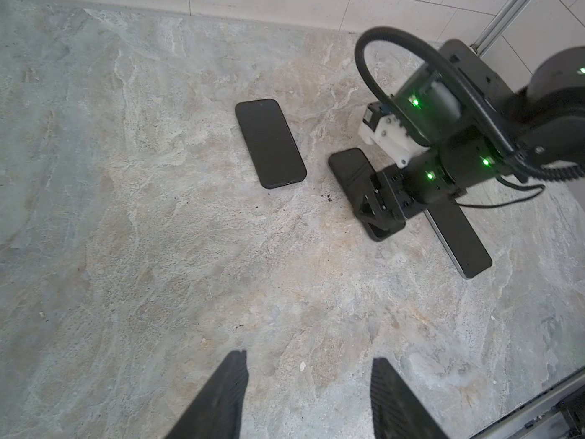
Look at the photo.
- How far is the grey slab at pixel <113, 256> laterally from where the fingertips are?
- left by 21.5 centimetres
- How far does the arm still need to advance before the fingertips are even with the grey slab at pixel <113, 256>?
- 20.0 centimetres
